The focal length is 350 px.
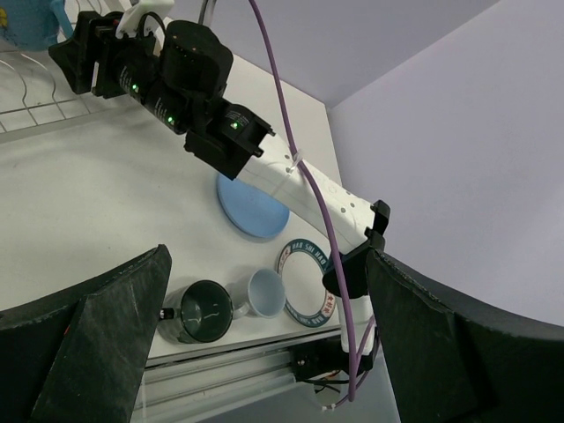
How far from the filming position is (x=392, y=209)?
3.258 ft

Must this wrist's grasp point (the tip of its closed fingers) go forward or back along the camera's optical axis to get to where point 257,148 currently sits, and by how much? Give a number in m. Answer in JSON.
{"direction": "forward", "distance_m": 0.249}

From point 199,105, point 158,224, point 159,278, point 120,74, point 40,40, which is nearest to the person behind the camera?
point 159,278

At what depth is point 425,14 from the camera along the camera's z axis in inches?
33.97

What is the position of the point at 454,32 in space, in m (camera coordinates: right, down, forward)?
(0.472, -0.494, 0.928)

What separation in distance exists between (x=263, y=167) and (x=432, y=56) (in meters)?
0.813

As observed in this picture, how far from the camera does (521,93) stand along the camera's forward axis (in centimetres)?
80.0

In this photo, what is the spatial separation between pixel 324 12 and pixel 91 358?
2.985 feet

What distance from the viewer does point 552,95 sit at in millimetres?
758

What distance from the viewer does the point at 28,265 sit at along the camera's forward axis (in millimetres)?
439

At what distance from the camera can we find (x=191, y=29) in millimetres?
354

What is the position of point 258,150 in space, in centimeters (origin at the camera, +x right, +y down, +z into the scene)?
(-2.5, -7.3, 39.9)

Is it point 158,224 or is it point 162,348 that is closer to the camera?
point 162,348

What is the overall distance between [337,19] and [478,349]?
3.065 ft

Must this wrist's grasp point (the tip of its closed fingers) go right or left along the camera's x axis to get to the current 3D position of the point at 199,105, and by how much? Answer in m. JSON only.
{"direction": "left", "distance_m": 0.081}

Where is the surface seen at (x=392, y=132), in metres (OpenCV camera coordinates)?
(0.333, -0.241, 1.022)

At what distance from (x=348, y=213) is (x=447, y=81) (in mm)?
713

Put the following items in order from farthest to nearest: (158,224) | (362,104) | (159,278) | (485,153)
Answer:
(362,104)
(485,153)
(158,224)
(159,278)

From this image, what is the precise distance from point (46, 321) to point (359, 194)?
1.047 meters

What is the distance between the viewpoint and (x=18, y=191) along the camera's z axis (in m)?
0.456

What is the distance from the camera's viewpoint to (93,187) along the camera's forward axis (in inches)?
20.82

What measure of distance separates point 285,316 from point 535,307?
0.540 meters

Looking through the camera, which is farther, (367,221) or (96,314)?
(367,221)

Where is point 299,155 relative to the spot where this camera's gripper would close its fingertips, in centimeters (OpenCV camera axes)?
(2.9, -9.0, 28.2)

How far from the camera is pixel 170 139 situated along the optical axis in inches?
26.00

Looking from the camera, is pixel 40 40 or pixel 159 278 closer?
pixel 159 278

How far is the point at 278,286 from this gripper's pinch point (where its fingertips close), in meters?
0.482
